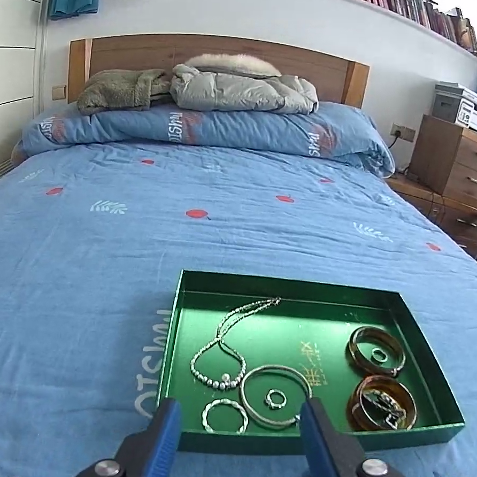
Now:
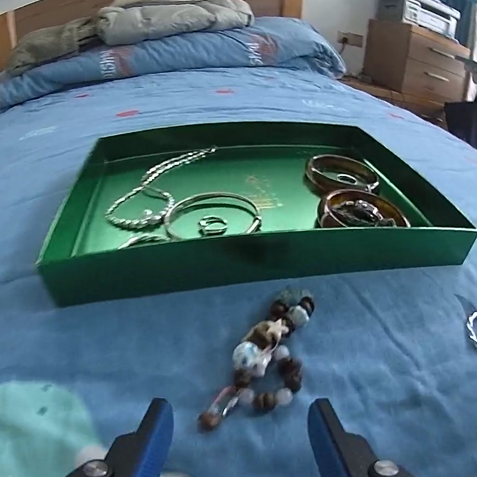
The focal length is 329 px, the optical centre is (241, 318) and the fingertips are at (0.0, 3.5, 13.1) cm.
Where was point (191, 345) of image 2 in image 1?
out of view
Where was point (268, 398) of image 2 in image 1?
out of view
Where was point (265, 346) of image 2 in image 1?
out of view
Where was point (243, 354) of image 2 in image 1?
out of view
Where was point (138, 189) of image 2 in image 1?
[216, 340]
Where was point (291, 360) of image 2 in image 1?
out of view
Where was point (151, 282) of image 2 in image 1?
[231, 449]
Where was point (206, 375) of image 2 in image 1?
out of view
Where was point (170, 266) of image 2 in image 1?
[244, 443]
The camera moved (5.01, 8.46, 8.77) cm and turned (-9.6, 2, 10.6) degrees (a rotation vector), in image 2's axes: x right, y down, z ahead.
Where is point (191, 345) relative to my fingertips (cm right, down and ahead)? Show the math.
Match in image 1: out of view, so can't triangulate
Depth by eye ~ 16.8 cm
Right of the camera = (x - centre x) * depth / focal length = (191 - 241) * 16.8 / 329 = -2.6 cm
Down from the camera = (y - centre y) * depth / focal length = (345 - 318) * 16.8 / 329 = 1.4 cm
From the fingertips = (right, down, depth) - fingertips = (-2.6, 1.4, 16.8) - (0.0, 3.5, 13.1) = (-2.6, -2.1, 3.7) cm
Between the fingers? no
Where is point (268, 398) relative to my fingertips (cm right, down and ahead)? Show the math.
Match in image 1: out of view, so can't triangulate
Depth by eye ~ 14.3 cm
Right of the camera = (x - centre x) * depth / focal length = (268 - 241) * 14.3 / 329 = 1.2 cm
Down from the camera = (y - centre y) * depth / focal length = (398 - 318) * 14.3 / 329 = 3.5 cm
From the fingertips = (right, down, depth) - fingertips = (1.2, 3.5, 14.3) - (0.0, 3.5, 13.1) = (1.2, 0.0, 1.2) cm
Between the fingers? maybe
